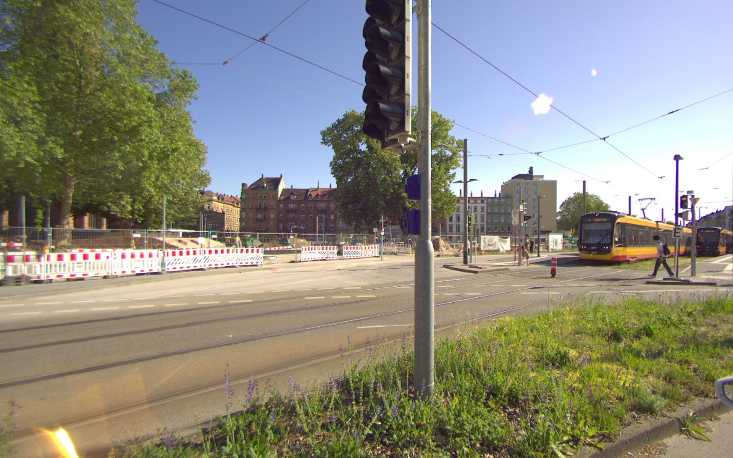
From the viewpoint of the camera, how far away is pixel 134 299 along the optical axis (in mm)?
9184

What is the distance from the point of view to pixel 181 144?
31426mm

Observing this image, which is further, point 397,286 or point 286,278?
point 286,278

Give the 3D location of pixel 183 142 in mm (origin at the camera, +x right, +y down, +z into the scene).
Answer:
(-15989, -7404, 32353)

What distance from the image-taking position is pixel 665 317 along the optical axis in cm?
567

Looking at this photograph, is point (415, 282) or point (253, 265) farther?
point (253, 265)

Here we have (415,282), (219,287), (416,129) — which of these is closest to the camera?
(416,129)

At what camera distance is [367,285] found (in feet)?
38.1

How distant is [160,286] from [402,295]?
765cm

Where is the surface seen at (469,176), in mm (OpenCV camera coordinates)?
(5893, -3161, 22209)

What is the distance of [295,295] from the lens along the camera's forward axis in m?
9.43

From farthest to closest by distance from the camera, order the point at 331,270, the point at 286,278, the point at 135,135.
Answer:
the point at 135,135, the point at 331,270, the point at 286,278

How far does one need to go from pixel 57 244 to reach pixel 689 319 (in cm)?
3407

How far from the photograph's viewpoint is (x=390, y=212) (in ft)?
173

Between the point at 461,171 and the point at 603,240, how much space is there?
34.9 ft

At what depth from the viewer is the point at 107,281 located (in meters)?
12.7

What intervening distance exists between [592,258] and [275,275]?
21.2 meters

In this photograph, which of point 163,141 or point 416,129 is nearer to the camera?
point 416,129

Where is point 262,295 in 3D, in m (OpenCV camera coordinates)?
(-2.75, 1.58, 9.70)

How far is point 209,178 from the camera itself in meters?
44.2

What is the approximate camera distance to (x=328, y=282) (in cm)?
1226

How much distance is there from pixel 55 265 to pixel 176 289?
46.3ft

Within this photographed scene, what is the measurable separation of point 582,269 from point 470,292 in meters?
11.0
